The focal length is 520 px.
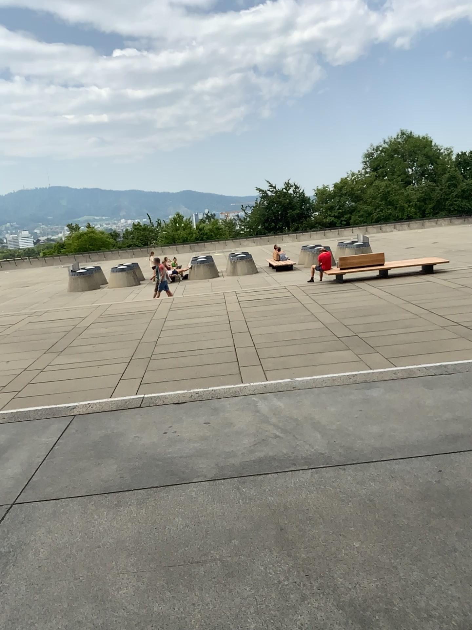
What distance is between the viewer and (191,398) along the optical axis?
14.7ft

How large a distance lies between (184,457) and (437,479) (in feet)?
4.81

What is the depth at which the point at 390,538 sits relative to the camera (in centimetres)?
226

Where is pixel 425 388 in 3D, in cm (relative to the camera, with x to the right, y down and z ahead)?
(145, 58, 404)

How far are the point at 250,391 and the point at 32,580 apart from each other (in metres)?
2.59

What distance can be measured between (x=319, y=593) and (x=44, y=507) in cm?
159

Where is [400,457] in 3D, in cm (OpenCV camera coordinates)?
(93, 82, 298)

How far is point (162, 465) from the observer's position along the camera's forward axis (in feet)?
10.4

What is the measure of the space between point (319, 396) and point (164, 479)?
166cm

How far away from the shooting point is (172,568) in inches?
86.7

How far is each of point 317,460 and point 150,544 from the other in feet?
3.62

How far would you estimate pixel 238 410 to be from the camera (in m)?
4.05

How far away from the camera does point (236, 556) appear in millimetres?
2246

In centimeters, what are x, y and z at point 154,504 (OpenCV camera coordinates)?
(-43, 100, 274)

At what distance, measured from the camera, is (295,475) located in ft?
9.64

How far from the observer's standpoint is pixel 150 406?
4.41 m

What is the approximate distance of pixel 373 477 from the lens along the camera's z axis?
2.80 meters
